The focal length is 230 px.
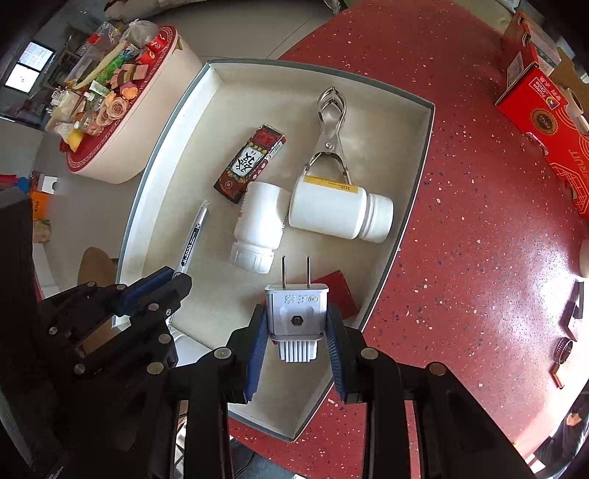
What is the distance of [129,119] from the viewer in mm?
498

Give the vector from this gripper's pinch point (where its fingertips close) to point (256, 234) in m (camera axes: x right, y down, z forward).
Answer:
(-0.026, -0.047, 0.010)

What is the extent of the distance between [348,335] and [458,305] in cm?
12.7

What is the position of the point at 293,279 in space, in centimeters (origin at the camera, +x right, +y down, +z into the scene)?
(-0.2, 2.1, 16.6)

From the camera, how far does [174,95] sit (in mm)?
612

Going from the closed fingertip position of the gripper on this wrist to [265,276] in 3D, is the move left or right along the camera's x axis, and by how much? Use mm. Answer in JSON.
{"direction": "left", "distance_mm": 25}

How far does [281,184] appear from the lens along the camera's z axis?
0.17m

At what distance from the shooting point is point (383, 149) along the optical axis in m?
0.16

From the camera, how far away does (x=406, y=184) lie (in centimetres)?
14.8

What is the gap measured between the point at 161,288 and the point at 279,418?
0.478ft

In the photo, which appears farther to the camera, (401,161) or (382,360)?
(401,161)

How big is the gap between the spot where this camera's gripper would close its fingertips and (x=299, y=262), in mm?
47

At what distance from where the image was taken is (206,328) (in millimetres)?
181

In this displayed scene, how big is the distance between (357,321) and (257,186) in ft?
0.36

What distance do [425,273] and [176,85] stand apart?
36.83 inches

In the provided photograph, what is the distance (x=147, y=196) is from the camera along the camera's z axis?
0.17 meters

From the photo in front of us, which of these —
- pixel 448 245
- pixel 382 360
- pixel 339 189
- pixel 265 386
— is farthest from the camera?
pixel 265 386

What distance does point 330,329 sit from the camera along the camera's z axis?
3.91 inches

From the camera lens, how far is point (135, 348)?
0.280 feet

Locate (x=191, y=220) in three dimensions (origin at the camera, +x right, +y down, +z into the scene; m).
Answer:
(-0.093, -0.028, 0.184)

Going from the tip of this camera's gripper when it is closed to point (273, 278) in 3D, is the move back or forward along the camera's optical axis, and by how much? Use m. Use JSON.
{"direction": "forward", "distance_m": 0.041}

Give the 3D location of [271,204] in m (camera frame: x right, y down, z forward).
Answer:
(-0.016, -0.029, 0.139)

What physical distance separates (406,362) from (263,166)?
0.649 ft

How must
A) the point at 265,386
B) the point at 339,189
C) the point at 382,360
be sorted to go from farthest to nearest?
1. the point at 265,386
2. the point at 339,189
3. the point at 382,360

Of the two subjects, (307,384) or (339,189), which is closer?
(339,189)

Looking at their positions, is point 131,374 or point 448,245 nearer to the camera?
point 131,374

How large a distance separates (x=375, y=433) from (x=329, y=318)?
0.07 m
